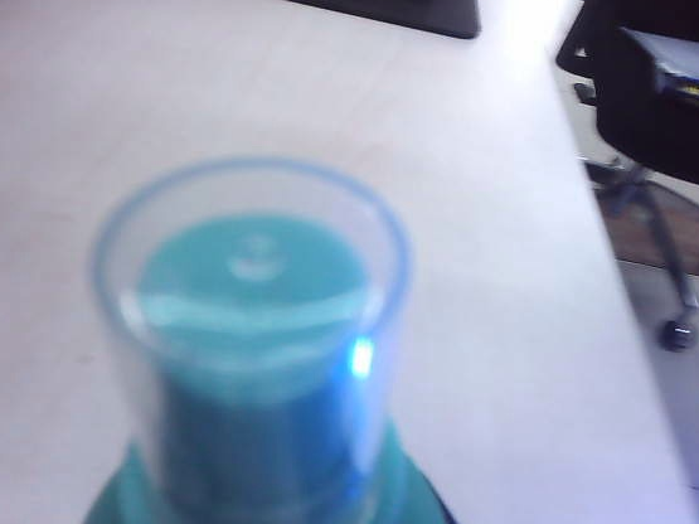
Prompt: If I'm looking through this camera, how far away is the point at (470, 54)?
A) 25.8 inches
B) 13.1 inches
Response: B)

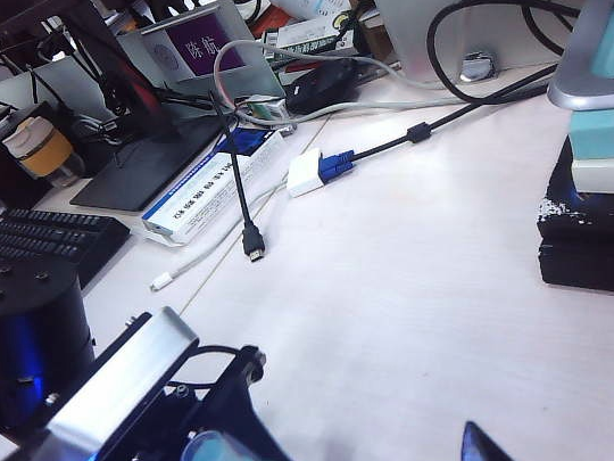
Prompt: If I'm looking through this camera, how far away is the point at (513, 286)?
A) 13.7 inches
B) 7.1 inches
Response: A)

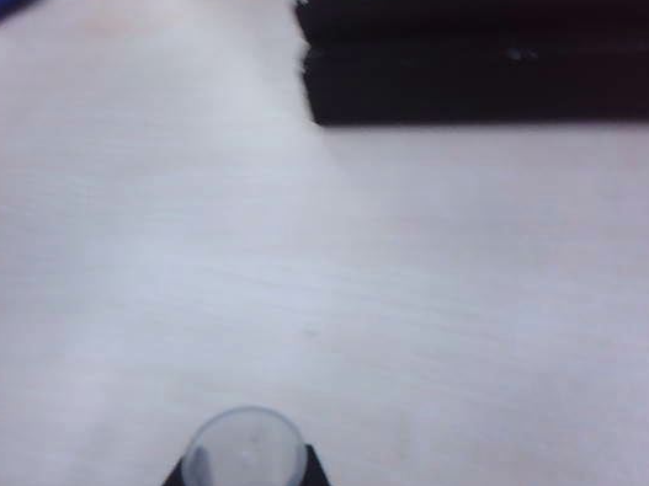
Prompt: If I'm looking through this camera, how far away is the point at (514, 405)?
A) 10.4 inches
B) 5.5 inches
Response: B)

